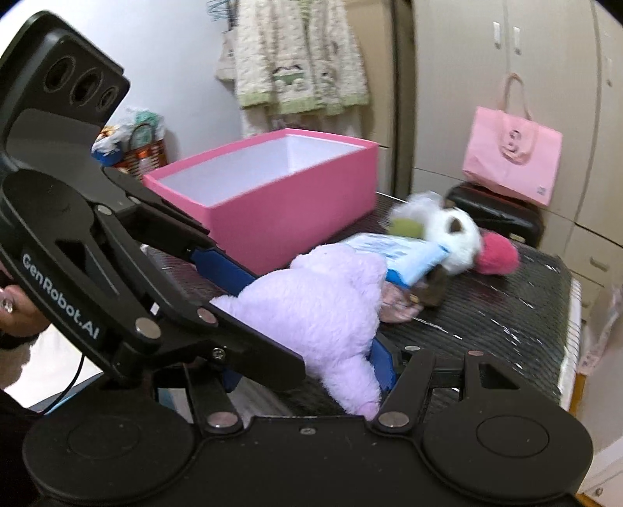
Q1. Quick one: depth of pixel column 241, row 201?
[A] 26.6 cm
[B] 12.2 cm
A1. A

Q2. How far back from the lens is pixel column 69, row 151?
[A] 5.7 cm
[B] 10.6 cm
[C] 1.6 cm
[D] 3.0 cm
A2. B

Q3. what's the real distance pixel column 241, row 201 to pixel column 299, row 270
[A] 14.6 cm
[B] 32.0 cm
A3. A

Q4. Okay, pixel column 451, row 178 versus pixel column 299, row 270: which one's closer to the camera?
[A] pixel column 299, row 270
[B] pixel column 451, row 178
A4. A

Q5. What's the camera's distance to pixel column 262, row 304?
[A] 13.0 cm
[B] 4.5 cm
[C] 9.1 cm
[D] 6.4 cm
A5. A

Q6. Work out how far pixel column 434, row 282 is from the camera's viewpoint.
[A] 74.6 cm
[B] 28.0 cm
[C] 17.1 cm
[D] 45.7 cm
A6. B

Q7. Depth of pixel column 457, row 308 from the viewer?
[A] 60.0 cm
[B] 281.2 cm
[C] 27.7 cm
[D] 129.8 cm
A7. C

